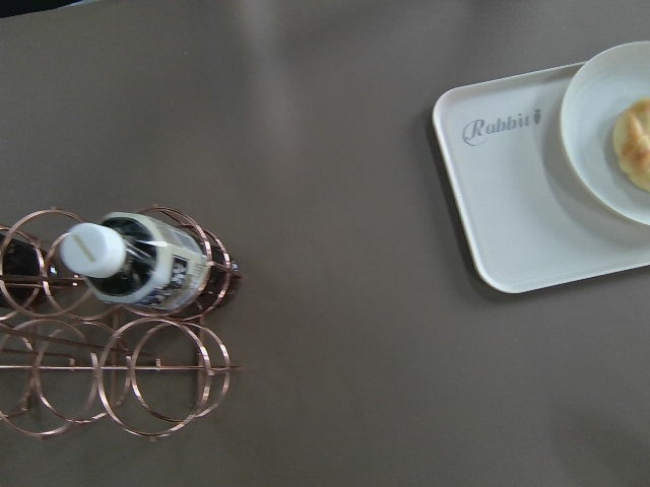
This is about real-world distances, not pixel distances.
Distance, the spot at pixel [342, 376] to the spot at pixel [376, 205]? Answer: ~17.4 centimetres.
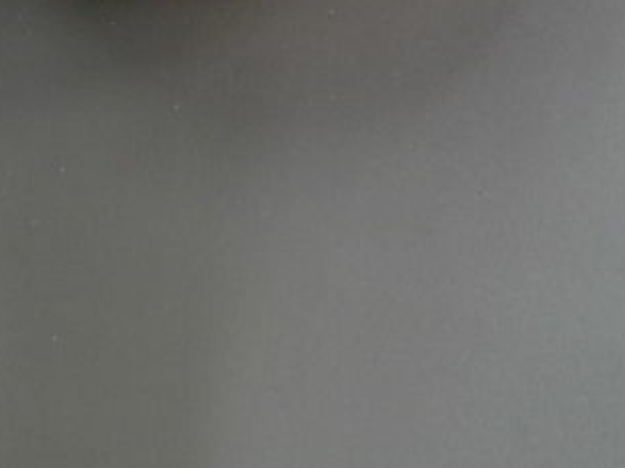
Distance, the spot at pixel [62, 245] to the spot at pixel [121, 86]? Answer: ~7.1 centimetres.
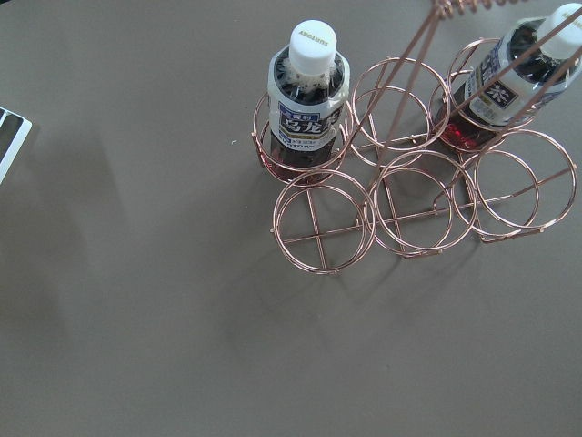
Distance, the spot at pixel [57, 193] to the spot at pixel [505, 386]? Answer: ~52.4 centimetres.
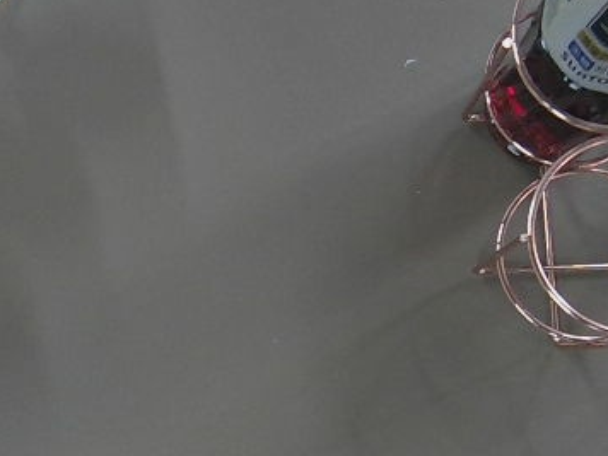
Distance, the spot at pixel [193, 274] to the spot at pixel [463, 12]? Answer: ~21.7 centimetres.
